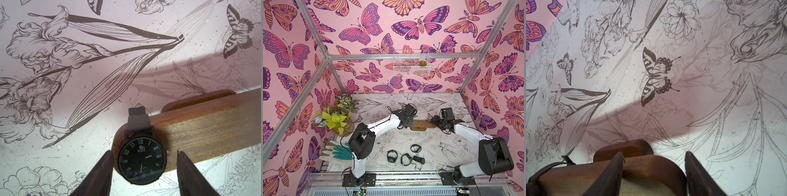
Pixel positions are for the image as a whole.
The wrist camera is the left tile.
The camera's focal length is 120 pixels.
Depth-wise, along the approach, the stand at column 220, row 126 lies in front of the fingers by 2 cm.
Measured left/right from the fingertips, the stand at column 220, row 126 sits 7 cm right.
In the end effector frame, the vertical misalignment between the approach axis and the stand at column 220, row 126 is 1 cm up.
